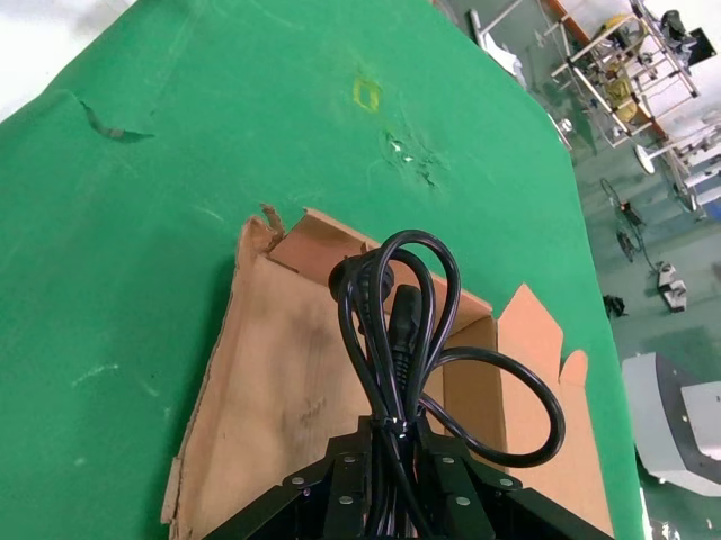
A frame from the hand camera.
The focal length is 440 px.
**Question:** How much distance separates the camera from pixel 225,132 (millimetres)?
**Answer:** approximately 319 millimetres

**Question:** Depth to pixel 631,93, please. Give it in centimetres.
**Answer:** approximately 394.7 centimetres

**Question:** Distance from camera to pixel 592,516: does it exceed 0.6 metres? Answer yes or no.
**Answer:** no

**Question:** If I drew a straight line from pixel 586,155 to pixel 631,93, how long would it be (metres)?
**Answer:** approximately 0.981 metres

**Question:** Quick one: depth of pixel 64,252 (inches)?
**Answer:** approximately 8.8 inches

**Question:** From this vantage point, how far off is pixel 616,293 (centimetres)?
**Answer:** approximately 283.7 centimetres

